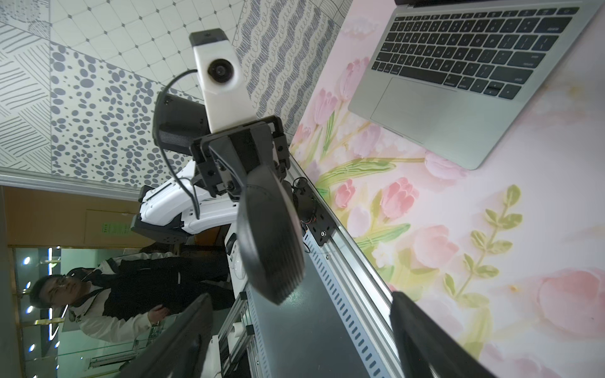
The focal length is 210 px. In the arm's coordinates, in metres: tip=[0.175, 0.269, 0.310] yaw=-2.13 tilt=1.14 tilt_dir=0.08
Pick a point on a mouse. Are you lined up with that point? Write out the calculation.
Mouse: pixel (268, 235)
Where the gripper would land if it went straight down: (491, 283)
Offset right in the picture ≈ -0.006 m
Offset up in the picture ≈ 0.028 m
Picture right, in the arm's axes = (cos(yaw), sin(yaw)) = (cos(-2.13), sin(-2.13)) = (-0.531, -0.848)
Picture up, in the arm's axes = (-sin(yaw), cos(yaw)) = (0.848, -0.531)
Move = offset right × picture right + offset up × picture up = -0.006 × (-0.531, -0.848) + 0.028 × (0.848, -0.531) = (0.027, -0.010) m
Target = tip + move = (0.175, 0.269) + (0.027, -0.010) = (0.202, 0.259) m
Length of the move = √(0.027² + (-0.010)²) = 0.029 m
Lined up (within 0.02 m)? 0.029 ≥ 0.02, so no
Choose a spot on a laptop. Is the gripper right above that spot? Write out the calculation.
Laptop: pixel (451, 108)
Where the gripper would land if it went straight down: (491, 283)
Offset right in the picture ≈ 0.012 m (as if seen from straight overhead; perspective puts the point's pixel left of the landing spot)
Offset up in the picture ≈ 0.235 m
Picture right, in the arm's axes = (cos(yaw), sin(yaw)) = (cos(-2.13), sin(-2.13)) = (-0.531, -0.848)
Picture up, in the arm's axes = (-sin(yaw), cos(yaw)) = (0.848, -0.531)
Move = offset right × picture right + offset up × picture up = 0.012 × (-0.531, -0.848) + 0.235 × (0.848, -0.531) = (0.193, -0.135) m
Target = tip + move = (0.175, 0.269) + (0.193, -0.135) = (0.368, 0.134) m
Length of the move = √(0.193² + (-0.135)²) = 0.236 m
Lined up (within 0.02 m)? 0.236 ≥ 0.02, so no
